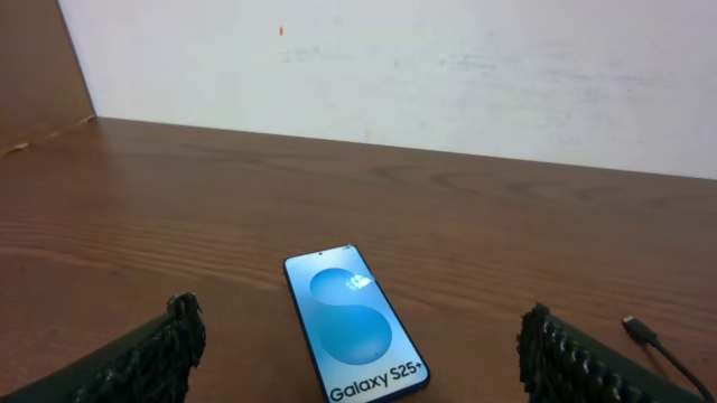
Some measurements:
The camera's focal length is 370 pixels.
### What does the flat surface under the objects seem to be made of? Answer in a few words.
Brown wood or wood veneer

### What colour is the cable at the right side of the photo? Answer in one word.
Black

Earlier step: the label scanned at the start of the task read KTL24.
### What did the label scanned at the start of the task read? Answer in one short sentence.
The scanned label read KTL24.

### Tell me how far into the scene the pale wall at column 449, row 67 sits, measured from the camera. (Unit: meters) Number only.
0.535

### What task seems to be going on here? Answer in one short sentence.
The gripper seems to be getting ready to pick up a phone.

